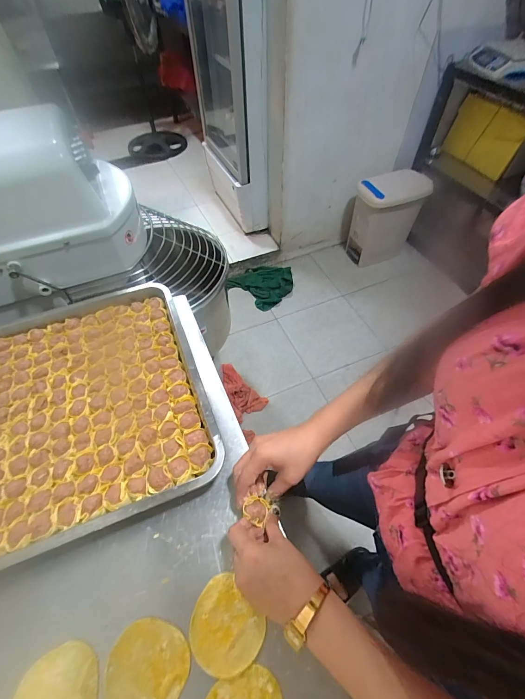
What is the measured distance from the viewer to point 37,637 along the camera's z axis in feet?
1.12

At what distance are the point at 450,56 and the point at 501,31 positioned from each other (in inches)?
7.90

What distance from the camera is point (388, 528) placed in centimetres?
33.6

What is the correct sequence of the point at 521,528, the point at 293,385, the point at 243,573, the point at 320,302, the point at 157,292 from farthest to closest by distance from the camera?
the point at 320,302 > the point at 293,385 > the point at 157,292 > the point at 243,573 > the point at 521,528

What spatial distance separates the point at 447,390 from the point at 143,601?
395mm

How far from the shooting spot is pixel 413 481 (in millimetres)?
333

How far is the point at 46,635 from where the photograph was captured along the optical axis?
34.2cm

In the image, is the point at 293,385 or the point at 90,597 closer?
the point at 90,597

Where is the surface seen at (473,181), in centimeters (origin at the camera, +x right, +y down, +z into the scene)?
(95.7, -76.4, 146.5)

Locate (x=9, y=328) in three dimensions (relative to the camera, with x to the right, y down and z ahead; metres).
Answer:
(-0.447, -0.037, 0.555)

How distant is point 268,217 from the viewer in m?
1.81

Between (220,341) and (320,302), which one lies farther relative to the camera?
(320,302)

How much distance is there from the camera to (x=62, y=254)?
67.0 cm

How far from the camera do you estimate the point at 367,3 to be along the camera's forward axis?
3.339 feet

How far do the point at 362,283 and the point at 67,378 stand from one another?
158.5 cm

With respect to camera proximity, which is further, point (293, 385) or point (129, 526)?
point (293, 385)

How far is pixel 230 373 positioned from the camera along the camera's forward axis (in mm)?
1487

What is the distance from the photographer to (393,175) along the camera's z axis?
1588mm

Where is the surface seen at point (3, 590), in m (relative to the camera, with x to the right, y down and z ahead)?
(-0.304, 0.282, 0.369)

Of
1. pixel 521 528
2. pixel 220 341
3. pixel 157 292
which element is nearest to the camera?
pixel 521 528

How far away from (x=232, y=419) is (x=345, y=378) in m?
1.04

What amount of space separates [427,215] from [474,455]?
1.77 m

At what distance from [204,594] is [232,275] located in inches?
64.11
